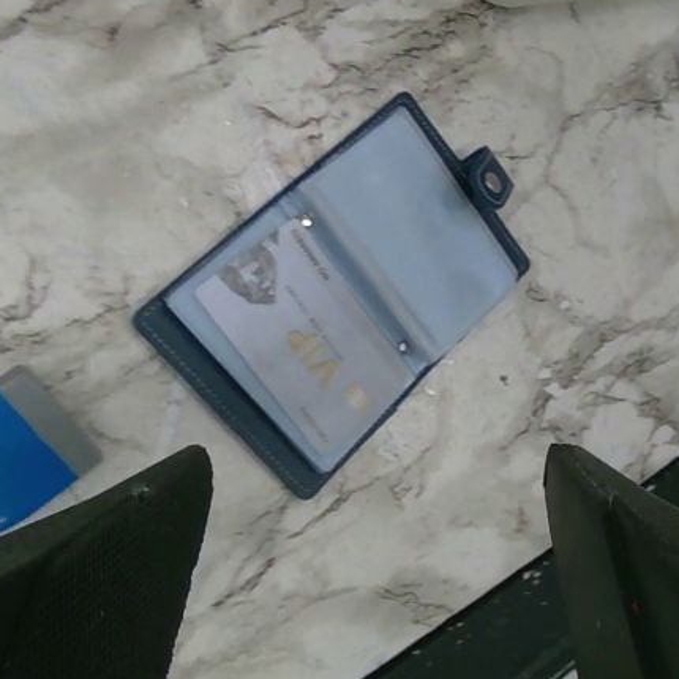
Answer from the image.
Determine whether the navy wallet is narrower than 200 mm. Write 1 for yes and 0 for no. 1
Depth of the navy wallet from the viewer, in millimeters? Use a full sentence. The range from the camera to the navy wallet is 282 mm.
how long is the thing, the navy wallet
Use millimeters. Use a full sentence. In real life, the navy wallet is about 162 mm long.
